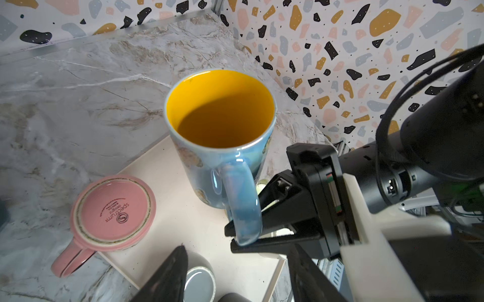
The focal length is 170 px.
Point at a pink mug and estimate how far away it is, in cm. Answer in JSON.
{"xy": [115, 211], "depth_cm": 20.7}
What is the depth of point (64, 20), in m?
0.361
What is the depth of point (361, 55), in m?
0.551
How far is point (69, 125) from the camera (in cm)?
31.4
